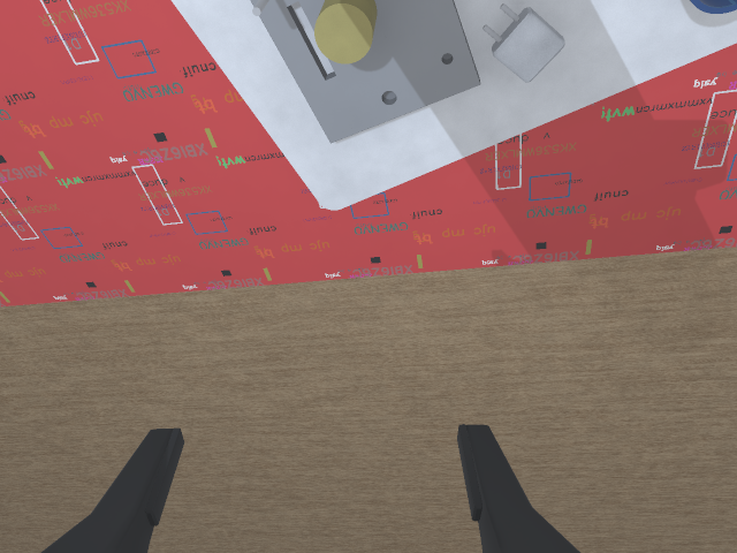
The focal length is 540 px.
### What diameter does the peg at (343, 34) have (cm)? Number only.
4.2

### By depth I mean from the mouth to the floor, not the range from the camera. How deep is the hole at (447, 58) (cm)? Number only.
1.1

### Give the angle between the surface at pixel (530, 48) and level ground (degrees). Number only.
0

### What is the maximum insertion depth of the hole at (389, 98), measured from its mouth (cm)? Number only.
1.1

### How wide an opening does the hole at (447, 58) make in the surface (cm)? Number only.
0.9

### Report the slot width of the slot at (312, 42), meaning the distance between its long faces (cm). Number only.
1.1

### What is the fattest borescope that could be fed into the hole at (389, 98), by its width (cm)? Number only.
1.3

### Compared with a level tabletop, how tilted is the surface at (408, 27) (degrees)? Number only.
0

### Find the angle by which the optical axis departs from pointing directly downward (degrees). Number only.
44

